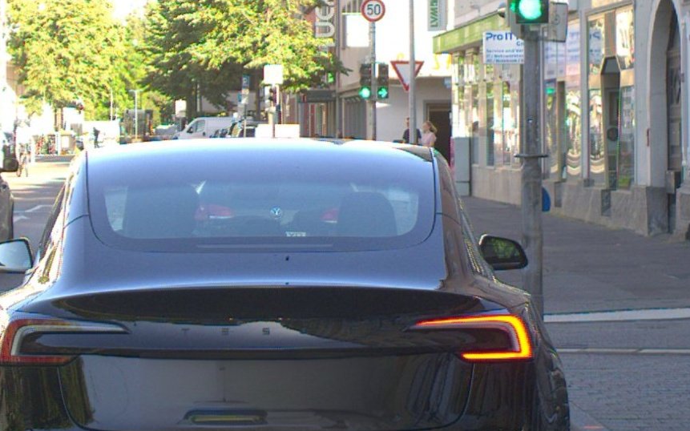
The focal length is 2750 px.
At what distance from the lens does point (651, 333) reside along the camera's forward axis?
19979 mm

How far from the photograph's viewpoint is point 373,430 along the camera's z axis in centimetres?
756

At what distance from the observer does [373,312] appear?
24.6 feet

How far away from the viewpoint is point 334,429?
7.55 m

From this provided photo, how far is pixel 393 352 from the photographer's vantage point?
7.48 meters

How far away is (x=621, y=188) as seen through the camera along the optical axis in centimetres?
4306

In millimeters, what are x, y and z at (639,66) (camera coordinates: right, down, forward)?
(4729, -2373, 44233)

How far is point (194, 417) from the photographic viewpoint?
24.6ft

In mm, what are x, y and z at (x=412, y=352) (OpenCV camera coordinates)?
(182, 368, 7453)

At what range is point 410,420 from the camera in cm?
749

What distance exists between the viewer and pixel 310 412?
7464 mm

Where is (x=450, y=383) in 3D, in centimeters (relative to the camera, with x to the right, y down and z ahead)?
(29, 45, 750)
